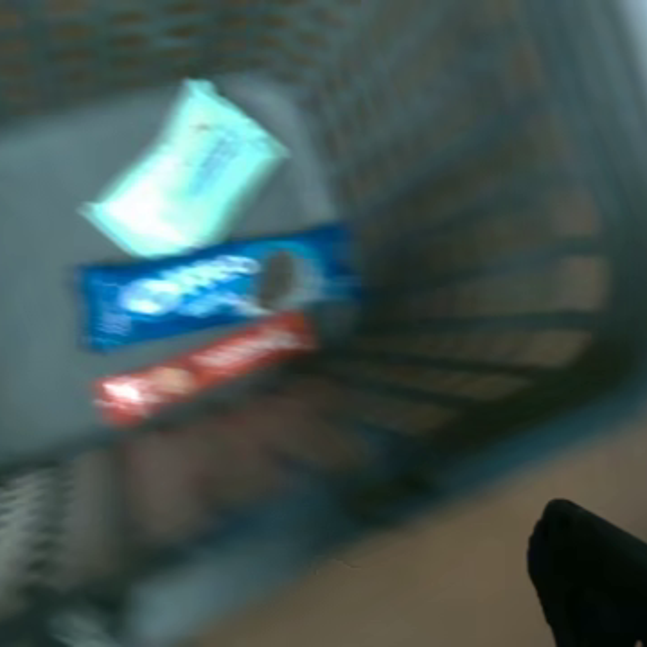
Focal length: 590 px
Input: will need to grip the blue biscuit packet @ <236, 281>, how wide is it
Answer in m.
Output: Around 0.055 meters, I'd say.
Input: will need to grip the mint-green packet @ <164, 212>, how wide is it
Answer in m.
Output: Around 0.078 meters, I'd say.
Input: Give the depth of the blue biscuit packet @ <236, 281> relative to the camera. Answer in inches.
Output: Depth: 16.4 inches.
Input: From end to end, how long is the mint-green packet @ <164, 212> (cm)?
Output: It's 13.2 centimeters long.
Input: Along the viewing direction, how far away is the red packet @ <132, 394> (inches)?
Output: It's roughly 16.1 inches from the lens.
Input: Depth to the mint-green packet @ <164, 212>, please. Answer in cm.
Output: Maybe 41.2 centimeters.
